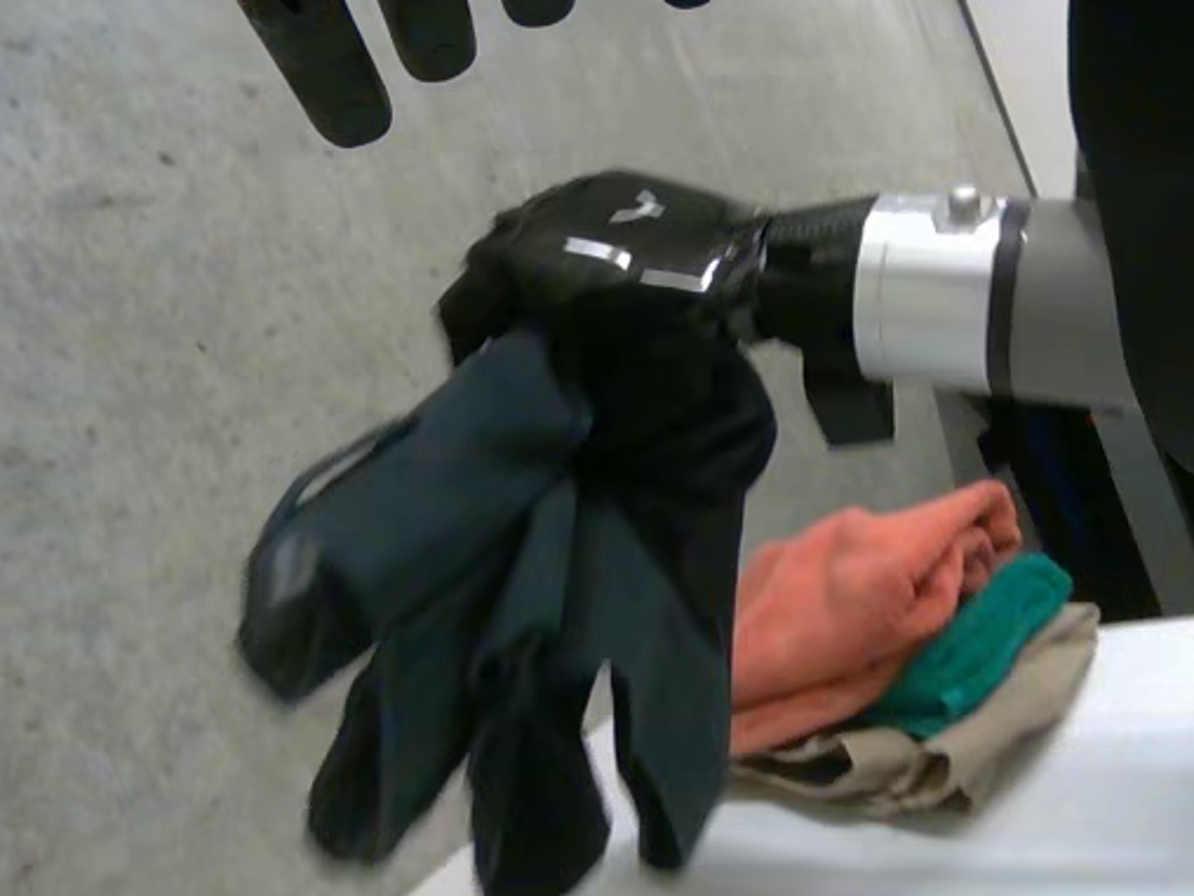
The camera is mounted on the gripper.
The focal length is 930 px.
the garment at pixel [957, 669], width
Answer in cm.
4.7 centimetres
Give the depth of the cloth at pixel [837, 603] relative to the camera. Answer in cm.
58.1 centimetres
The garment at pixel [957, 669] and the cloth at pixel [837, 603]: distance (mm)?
81 millimetres
